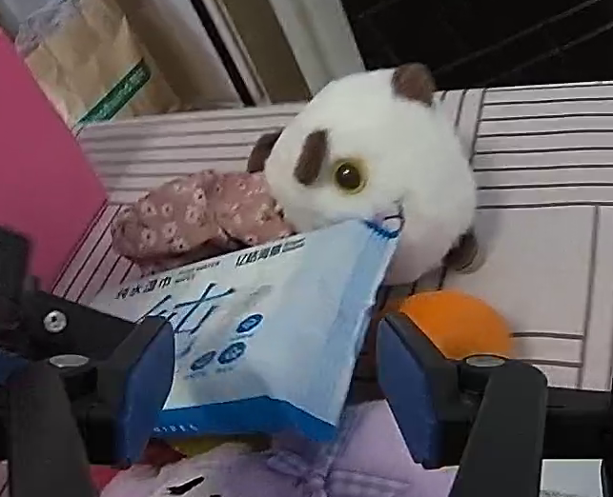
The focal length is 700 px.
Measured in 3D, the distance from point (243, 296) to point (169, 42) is 1292 mm.
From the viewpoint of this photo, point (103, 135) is 420 mm away.
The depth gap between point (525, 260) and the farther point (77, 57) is 922 mm.
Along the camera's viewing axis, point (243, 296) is 208 mm out.
